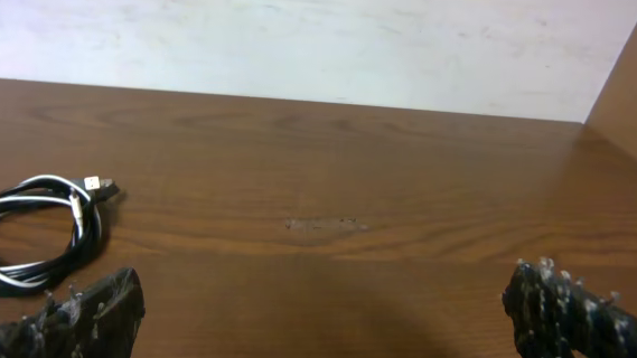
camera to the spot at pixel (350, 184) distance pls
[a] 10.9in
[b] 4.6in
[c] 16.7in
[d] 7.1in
c
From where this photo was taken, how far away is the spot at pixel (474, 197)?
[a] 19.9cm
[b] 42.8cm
b
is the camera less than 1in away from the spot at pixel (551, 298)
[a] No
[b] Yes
a
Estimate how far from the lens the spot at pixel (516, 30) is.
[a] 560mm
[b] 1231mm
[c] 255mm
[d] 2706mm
a
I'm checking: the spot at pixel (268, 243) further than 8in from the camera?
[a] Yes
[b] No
a
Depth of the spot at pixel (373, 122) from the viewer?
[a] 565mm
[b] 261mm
a
